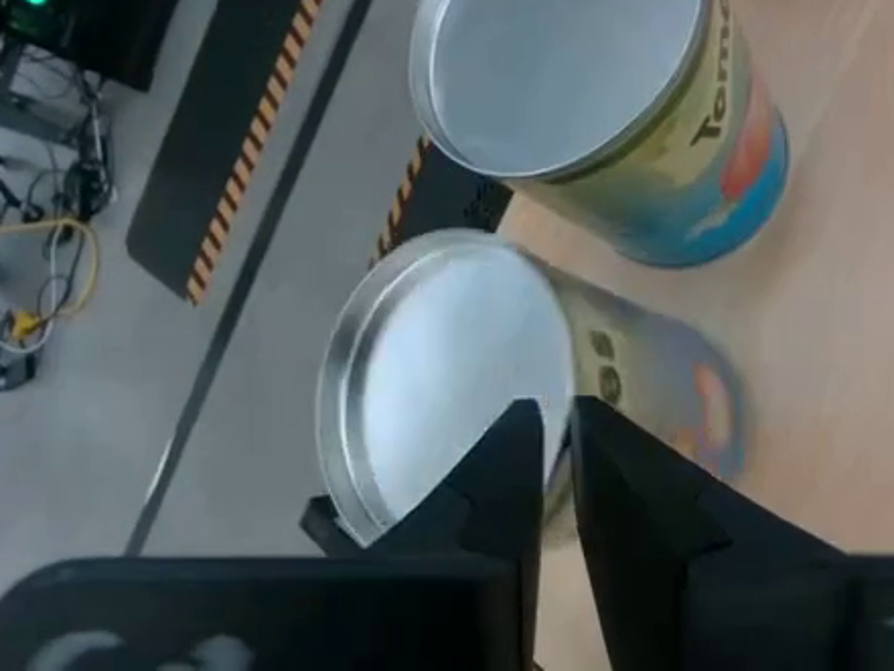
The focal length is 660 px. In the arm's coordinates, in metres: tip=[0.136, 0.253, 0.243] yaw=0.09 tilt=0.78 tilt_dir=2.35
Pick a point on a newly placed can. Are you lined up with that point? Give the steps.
Newly placed can: pixel (477, 329)
Where the gripper would land if lowered straight down: (710, 442)
Offset right in the image ≈ -0.016 m
Offset up in the image ≈ 0.019 m
Image right, in the arm's axes = (cos(yaw), sin(yaw)) = (cos(0.09), sin(0.09)) = (0.996, 0.090)
Image up, in the arm's axes = (-sin(yaw), cos(yaw)) = (-0.090, 0.996)
Move = offset right * image right + offset up * image up = -0.016 * (0.996, 0.090) + 0.019 * (-0.090, 0.996) = (-0.018, 0.017) m
Goal = tip + move = (0.136, 0.253) + (-0.018, 0.017) = (0.118, 0.270) m
Length of the move = sqrt((-0.018)^2 + 0.017^2) = 0.025 m
Lined up (within 0.02 m)? 0.025 >= 0.02, so no
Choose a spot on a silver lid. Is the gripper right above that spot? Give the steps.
Silver lid: pixel (558, 21)
Where the gripper would land if lowered straight down: (710, 442)
Offset right in the image ≈ -0.001 m
Offset up in the image ≈ 0.082 m
Image right, in the arm's axes = (cos(yaw), sin(yaw)) = (cos(0.09), sin(0.09)) = (0.996, 0.090)
Image up, in the arm's axes = (-sin(yaw), cos(yaw)) = (-0.090, 0.996)
Move = offset right * image right + offset up * image up = -0.001 * (0.996, 0.090) + 0.082 * (-0.090, 0.996) = (-0.008, 0.082) m
Goal = tip + move = (0.136, 0.253) + (-0.008, 0.082) = (0.128, 0.335) m
Length of the move = sqrt((-0.008)^2 + 0.082^2) = 0.082 m
Lined up (within 0.02 m)? 0.082 >= 0.02, so no
